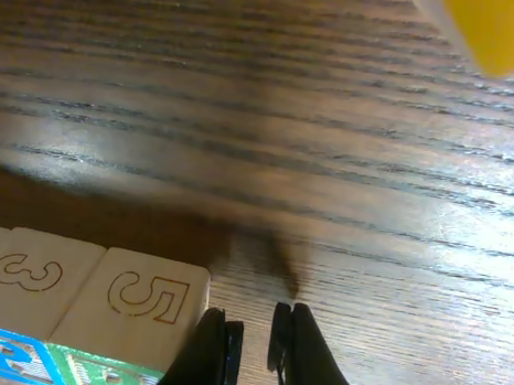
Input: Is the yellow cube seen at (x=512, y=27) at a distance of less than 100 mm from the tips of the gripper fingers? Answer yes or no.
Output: yes
